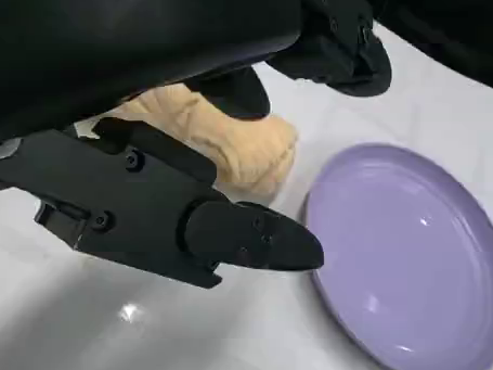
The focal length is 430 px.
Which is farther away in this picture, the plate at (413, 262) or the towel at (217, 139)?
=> the plate
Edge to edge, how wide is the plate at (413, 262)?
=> roughly 19.1 cm
